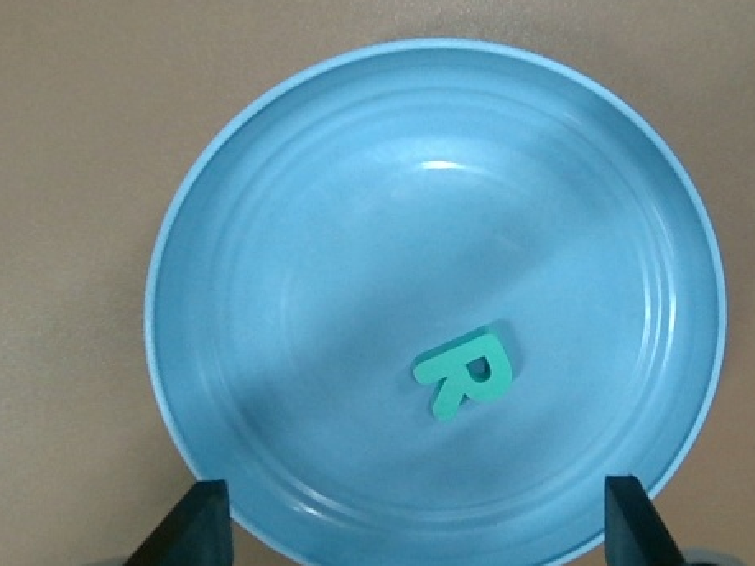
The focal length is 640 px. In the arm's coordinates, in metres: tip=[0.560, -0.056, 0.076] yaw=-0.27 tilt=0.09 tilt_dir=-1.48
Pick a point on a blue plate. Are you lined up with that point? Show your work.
Blue plate: pixel (436, 283)
Where the gripper would land: (422, 380)
Offset right in the picture ~ 0.005 m
Offset up in the picture ~ 0.034 m
Picture right, in the arm's axes = (cos(yaw), sin(yaw)) = (cos(-0.27), sin(-0.27)) = (0.964, -0.267)
Picture up, in the arm's axes = (-sin(yaw), cos(yaw)) = (0.267, 0.964)
Move = offset right * picture right + offset up * picture up = 0.005 * (0.964, -0.267) + 0.034 * (0.267, 0.964) = (0.014, 0.031) m
New position = tip + move = (0.560, -0.056) + (0.014, 0.031) = (0.574, -0.025) m
Distance to move = sqrt(0.014**2 + 0.031**2) = 0.034 m
Lined up (within 0.02 m)? 0.034 >= 0.02, so no
